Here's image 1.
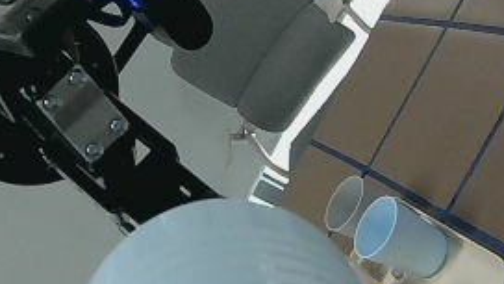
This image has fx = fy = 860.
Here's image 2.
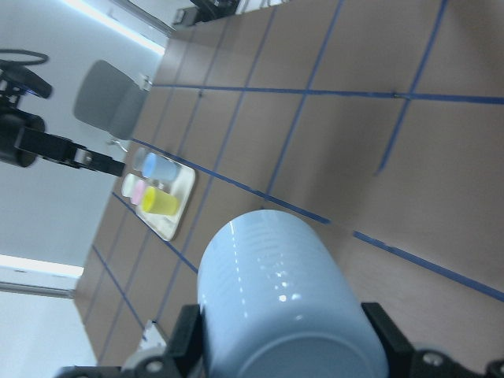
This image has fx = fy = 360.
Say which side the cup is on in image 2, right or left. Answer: left
